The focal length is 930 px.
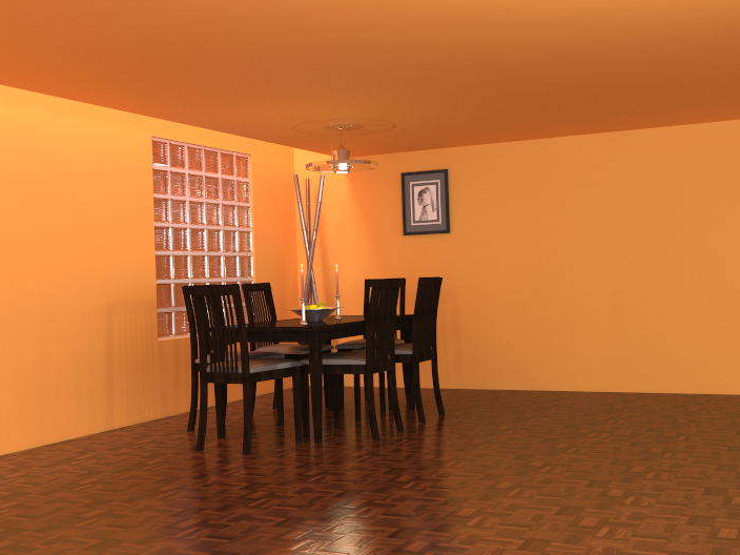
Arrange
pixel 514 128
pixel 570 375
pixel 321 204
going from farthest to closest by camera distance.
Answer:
pixel 321 204 → pixel 570 375 → pixel 514 128

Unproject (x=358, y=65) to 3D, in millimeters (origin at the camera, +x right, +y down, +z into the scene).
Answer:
(-47, -905, 3972)

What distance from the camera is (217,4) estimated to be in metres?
3.04

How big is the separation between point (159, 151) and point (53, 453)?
203cm

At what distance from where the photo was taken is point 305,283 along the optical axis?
267 inches

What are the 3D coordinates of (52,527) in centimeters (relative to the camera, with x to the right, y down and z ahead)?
(-107, 84, 319)

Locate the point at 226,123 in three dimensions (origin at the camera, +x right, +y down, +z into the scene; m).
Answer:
(-0.82, -0.88, 5.32)

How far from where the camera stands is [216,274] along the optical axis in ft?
20.6

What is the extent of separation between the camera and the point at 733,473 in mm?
3594

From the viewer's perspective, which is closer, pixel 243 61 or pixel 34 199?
pixel 243 61

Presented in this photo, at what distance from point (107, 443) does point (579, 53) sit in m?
3.03

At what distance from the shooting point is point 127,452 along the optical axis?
4560mm

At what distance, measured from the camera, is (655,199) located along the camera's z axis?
19.6 feet

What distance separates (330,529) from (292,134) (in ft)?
10.7

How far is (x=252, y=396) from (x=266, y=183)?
6.04 feet

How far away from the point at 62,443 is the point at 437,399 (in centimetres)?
206

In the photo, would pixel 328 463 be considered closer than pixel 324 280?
Yes

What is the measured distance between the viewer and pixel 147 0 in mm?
2978

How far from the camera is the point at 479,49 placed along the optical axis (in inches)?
148

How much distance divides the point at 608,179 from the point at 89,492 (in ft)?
12.8

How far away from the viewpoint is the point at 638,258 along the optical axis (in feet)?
19.8

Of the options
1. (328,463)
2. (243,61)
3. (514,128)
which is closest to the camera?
(243,61)

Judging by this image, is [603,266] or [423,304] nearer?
[423,304]
